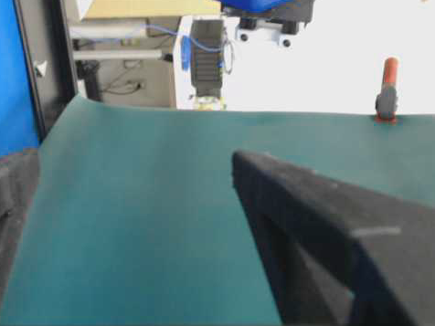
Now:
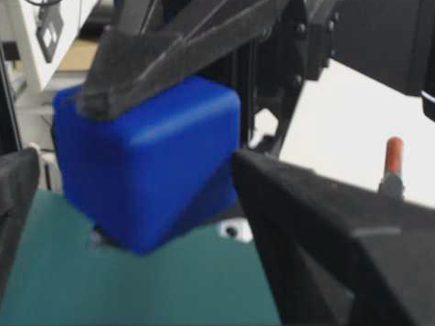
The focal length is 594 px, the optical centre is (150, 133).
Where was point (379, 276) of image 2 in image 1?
on the gripper
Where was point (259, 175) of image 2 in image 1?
on the gripper
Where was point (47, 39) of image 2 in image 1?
out of view
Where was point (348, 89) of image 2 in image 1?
[347, 40]
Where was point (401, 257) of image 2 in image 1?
on the gripper
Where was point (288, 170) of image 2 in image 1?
on the gripper
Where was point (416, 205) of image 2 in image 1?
on the gripper
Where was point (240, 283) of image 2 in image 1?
hidden
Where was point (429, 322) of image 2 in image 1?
on the gripper
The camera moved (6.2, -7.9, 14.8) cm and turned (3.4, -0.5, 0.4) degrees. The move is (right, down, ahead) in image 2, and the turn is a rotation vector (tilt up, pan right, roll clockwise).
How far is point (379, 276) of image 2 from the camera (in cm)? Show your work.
Same point in image 1: it moves with the camera, so can't triangulate
Depth ≈ 8.5 cm
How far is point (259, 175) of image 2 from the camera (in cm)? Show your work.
Same point in image 1: it moves with the camera, so can't triangulate
Depth ≈ 14.4 cm
